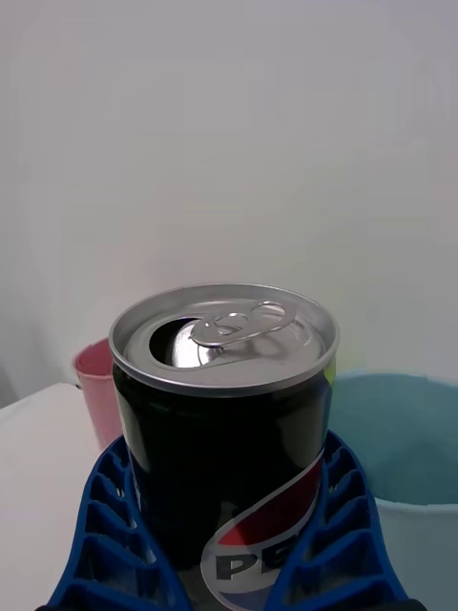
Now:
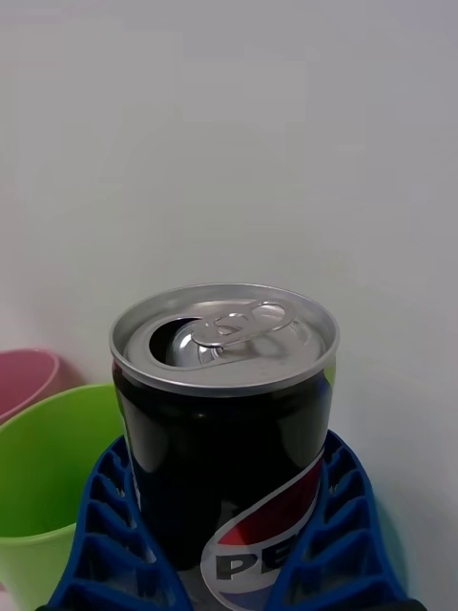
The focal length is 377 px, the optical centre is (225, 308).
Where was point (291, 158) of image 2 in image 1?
[417, 164]
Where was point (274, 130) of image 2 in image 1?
[406, 146]
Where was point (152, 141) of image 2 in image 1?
[307, 158]
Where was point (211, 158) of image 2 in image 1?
[354, 167]
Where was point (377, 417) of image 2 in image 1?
out of view
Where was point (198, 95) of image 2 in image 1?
[349, 126]
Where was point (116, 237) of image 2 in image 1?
[265, 229]
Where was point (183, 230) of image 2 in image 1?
[325, 220]
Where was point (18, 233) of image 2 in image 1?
[173, 232]
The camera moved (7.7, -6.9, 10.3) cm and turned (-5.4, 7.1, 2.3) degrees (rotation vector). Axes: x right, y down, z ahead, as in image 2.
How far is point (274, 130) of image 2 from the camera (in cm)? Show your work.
Match in image 1: (406, 146)
Lens distortion: small
Corrected for the turn = (406, 146) rotated by (5.4, -7.1, -2.3) degrees = (351, 105)
Shift in x = 351 - 274 = 77 px
Pixels from centre = 351 - 225 = 126 px
Depth = (focal length * move right - pixels from centre * move ahead) / shift = (377 * 7.7 - 126 * 10.3) / 77 = (2902.9 - 1297.8) / 77 = 1605.1 / 77 = 20.8 cm
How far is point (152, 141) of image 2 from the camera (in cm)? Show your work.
Match in image 1: (307, 158)
Lens distortion: small
Corrected for the turn = (307, 158) rotated by (5.4, -7.1, -2.3) degrees = (255, 116)
Shift in x = 255 - 152 = 103 px
Pixels from centre = 255 - 225 = 30 px
Depth = (focal length * move right - pixels from centre * move ahead) / shift = (377 * 7.7 - 30 * 10.3) / 103 = (2902.9 - 309) / 103 = 2593.9 / 103 = 25.2 cm
